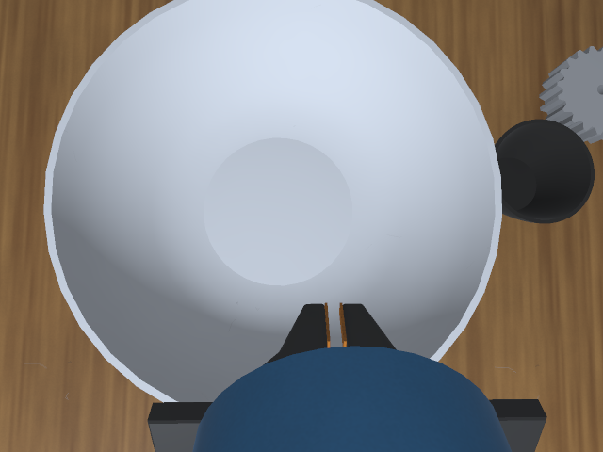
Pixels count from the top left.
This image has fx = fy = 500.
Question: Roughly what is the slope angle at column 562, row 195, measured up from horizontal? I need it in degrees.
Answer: 76

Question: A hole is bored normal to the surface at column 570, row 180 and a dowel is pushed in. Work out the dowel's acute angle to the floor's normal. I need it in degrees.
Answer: 77

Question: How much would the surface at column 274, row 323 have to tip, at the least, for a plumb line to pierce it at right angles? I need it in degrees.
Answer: 35

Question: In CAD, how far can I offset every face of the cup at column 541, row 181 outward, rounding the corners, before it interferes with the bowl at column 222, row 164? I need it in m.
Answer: 0.012

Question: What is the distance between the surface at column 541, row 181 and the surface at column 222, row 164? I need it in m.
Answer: 0.168

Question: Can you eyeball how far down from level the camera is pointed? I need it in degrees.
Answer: 84

